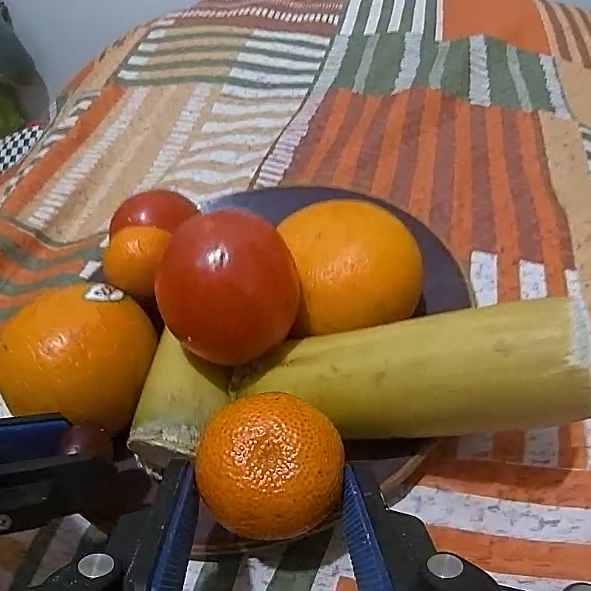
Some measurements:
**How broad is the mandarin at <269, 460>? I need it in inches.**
1.4 in.

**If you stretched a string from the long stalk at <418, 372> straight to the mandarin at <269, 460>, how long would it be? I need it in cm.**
4.5 cm.

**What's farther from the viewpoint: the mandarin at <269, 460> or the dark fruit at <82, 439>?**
The dark fruit.

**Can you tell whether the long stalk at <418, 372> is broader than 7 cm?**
No.

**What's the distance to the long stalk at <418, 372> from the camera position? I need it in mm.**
120 mm.

